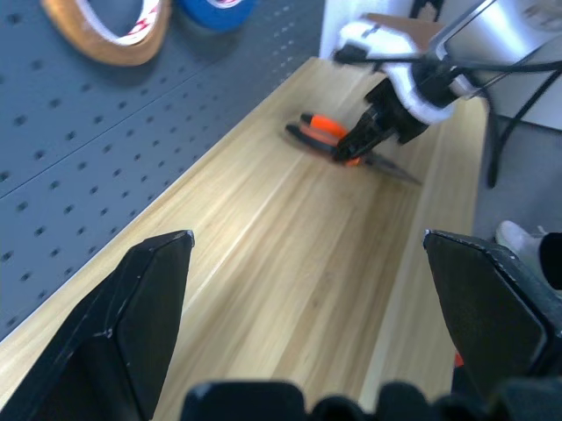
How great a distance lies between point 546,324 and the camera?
0.060 m

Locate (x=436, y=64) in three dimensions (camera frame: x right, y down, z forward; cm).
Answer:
(12.5, -12.0, 27.1)

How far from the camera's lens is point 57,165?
0.230 m

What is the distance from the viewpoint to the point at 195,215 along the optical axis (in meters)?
0.329

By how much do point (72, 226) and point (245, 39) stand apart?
0.269 meters

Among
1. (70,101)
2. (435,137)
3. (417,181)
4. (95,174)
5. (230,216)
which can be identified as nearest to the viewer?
(70,101)

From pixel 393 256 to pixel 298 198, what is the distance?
109 mm

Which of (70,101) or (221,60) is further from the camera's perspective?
(221,60)

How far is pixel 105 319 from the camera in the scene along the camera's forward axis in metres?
0.062

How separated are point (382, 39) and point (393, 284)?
0.693 feet

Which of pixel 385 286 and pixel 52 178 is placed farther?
pixel 385 286

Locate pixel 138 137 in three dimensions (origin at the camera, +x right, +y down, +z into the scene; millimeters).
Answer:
(-118, -65, 289)

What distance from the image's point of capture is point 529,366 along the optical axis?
0.206ft

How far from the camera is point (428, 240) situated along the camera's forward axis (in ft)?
0.347

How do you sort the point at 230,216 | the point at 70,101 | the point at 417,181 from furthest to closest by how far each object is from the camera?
the point at 417,181 → the point at 230,216 → the point at 70,101

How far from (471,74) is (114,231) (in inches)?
12.62

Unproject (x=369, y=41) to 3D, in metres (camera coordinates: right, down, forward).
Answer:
(0.078, -0.150, 0.297)

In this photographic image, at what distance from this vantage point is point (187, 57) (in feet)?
1.007

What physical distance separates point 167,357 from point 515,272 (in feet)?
0.261

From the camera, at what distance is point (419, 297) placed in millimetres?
279

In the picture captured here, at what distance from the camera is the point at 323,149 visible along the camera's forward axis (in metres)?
0.398

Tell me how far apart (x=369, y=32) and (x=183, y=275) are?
11.45 inches

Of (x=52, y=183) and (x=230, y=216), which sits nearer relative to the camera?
(x=52, y=183)
